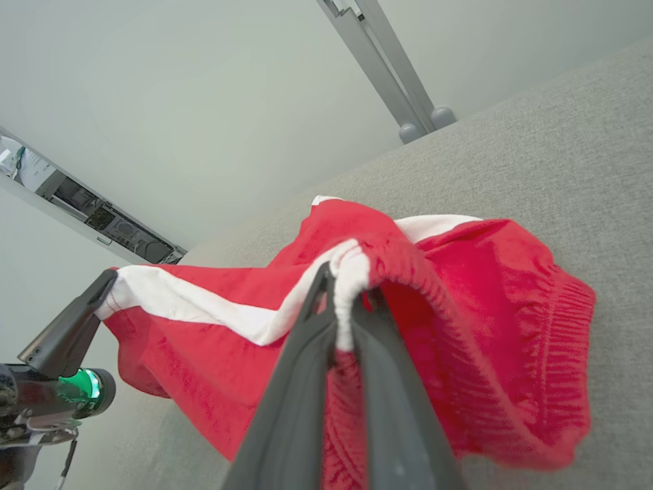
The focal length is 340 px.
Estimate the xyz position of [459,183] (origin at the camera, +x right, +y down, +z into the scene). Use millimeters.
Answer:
(109, -51, 275)

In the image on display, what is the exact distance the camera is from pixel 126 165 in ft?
3.181

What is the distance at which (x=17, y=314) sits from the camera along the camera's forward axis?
76.5 centimetres

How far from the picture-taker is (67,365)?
23.8cm

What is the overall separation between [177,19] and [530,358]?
747mm

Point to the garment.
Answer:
(474,320)

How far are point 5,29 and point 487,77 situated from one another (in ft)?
3.265

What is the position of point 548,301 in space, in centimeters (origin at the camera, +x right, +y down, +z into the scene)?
(10.5, 2.7, 15.7)

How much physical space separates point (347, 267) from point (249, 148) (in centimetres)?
79.0

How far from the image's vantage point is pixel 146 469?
1.037 ft

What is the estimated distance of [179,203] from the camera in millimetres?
1061

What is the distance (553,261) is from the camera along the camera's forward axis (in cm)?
17.0

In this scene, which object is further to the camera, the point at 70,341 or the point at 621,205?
the point at 70,341

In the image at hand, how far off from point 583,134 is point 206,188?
92.0cm

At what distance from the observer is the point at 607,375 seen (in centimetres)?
14.4

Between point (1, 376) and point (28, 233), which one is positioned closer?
point (1, 376)

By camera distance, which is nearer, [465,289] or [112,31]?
[465,289]

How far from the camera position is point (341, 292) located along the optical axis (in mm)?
85
